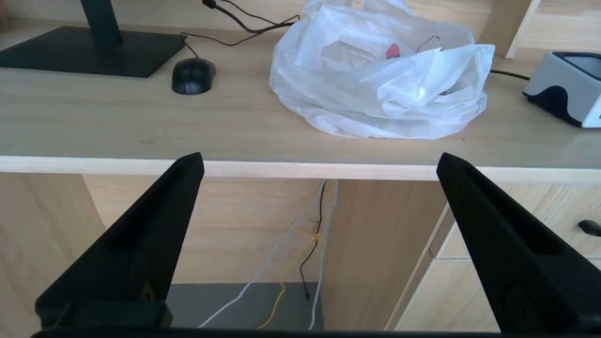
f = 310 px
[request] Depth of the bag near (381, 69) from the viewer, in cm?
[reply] 31.3cm
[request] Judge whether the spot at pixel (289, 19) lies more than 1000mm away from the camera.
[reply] Nope
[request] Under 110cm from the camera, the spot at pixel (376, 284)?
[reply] Yep
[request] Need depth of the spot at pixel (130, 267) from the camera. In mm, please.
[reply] 74mm
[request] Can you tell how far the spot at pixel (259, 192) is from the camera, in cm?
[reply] 94.8cm
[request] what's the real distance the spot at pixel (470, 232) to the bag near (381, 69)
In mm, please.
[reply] 244mm
